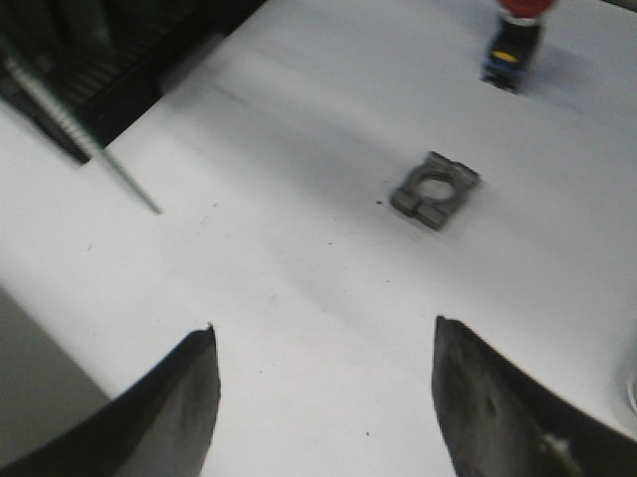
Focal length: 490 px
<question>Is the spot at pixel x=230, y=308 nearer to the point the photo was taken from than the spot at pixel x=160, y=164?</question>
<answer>yes</answer>
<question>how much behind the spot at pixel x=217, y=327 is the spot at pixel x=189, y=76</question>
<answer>0.113 meters</answer>
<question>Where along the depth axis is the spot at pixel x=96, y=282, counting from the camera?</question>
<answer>0.344 meters</answer>
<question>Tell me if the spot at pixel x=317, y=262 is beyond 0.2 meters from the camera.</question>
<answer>yes</answer>
